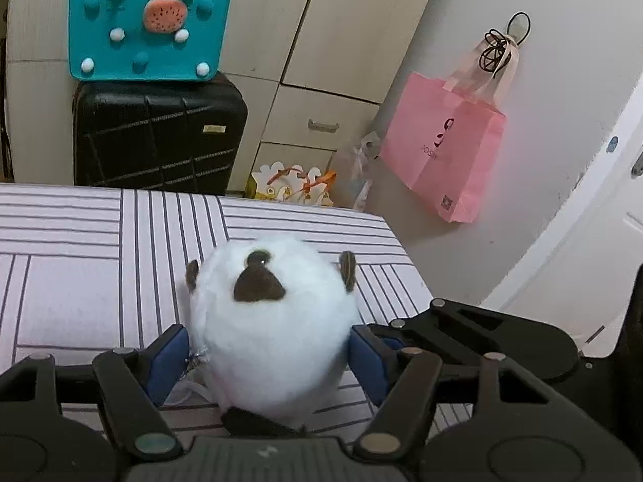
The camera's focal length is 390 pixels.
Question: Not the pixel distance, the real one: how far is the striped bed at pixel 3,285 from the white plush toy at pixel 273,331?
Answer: I'd say 15.3 cm.

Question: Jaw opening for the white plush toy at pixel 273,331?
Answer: Around 6.4 cm, I'd say.

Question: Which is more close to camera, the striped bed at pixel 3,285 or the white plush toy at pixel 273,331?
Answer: The white plush toy, by the look of it.

